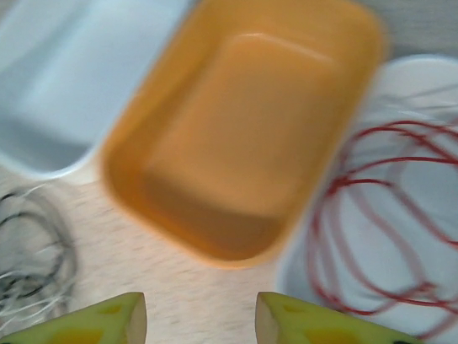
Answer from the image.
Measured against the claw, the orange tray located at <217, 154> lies right.
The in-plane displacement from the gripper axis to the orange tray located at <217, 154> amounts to 2 cm right and 4 cm down.
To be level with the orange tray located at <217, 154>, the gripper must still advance 23 cm.
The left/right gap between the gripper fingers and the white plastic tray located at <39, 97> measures 18 cm left.
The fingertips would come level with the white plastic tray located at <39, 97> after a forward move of 30 cm.
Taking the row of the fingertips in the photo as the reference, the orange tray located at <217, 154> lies above it.
